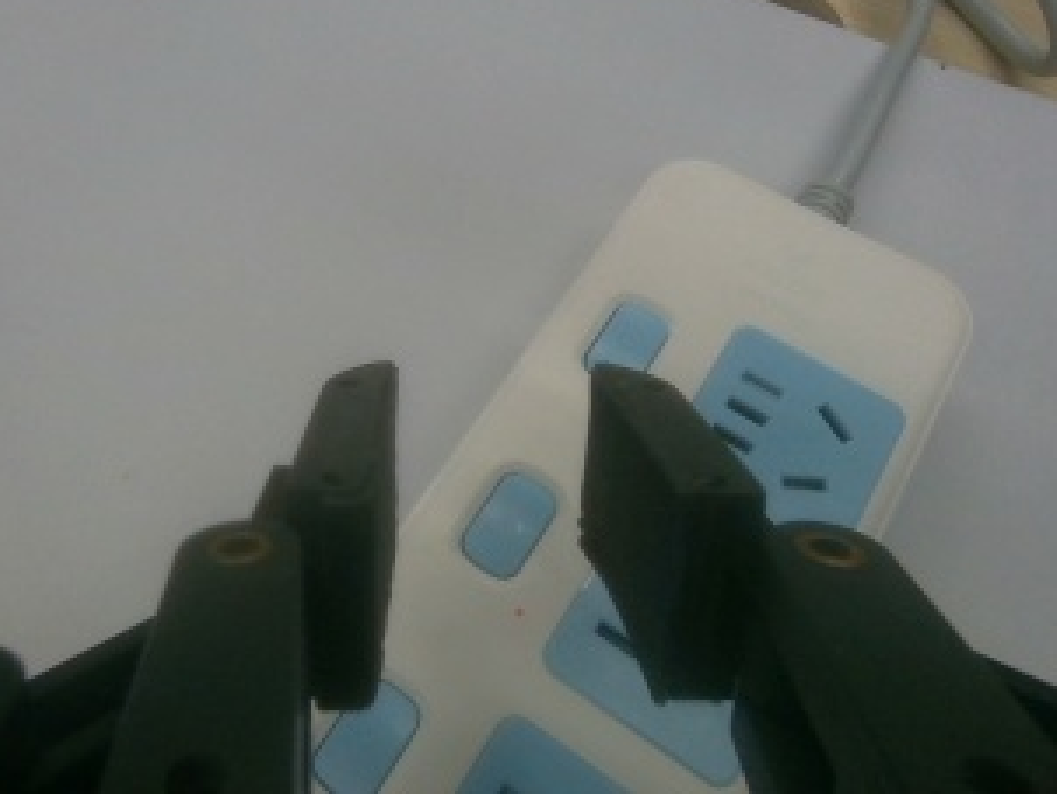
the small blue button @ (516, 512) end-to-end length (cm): 1.8
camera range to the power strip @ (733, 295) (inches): 5.9
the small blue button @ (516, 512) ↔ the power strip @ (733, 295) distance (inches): 2.4
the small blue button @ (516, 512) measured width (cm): 1.0
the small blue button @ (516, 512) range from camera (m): 0.133
